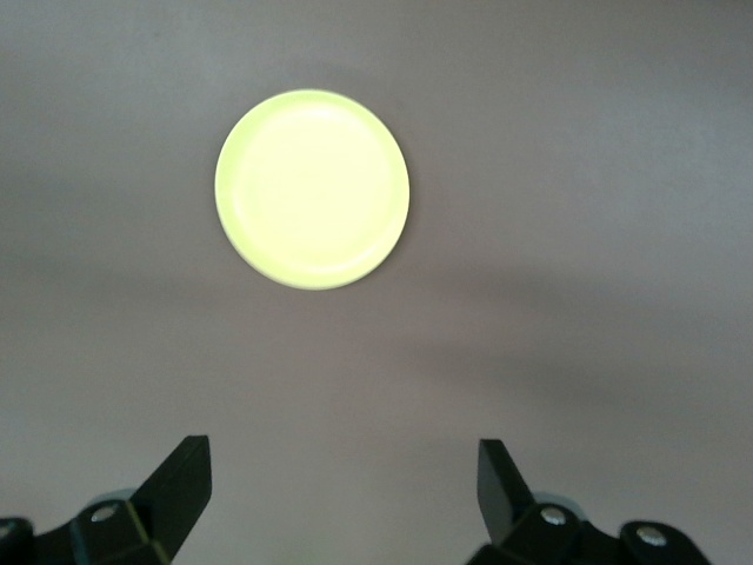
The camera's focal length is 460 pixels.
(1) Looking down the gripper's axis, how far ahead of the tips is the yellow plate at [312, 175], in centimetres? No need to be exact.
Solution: about 29 cm
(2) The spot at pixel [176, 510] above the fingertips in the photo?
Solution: no
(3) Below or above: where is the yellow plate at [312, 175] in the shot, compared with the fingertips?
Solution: above
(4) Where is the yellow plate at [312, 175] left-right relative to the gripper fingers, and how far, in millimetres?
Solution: 50 mm left
